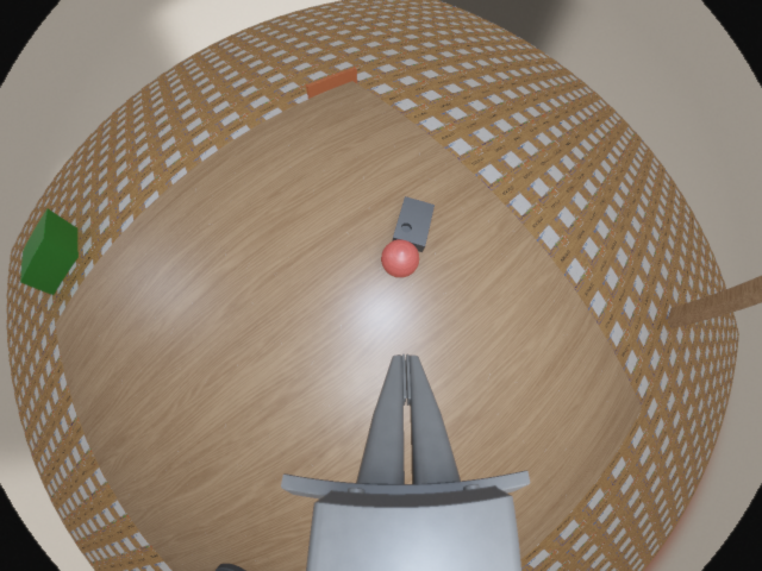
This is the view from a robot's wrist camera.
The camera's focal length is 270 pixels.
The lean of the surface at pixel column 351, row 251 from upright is 90 degrees.
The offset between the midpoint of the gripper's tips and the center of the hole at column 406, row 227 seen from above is 20.2 cm.
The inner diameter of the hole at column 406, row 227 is 1.7 cm.
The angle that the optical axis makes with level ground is 74 degrees.
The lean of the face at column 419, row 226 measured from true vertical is 90 degrees.
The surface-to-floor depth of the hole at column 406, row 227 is 0.9 cm.
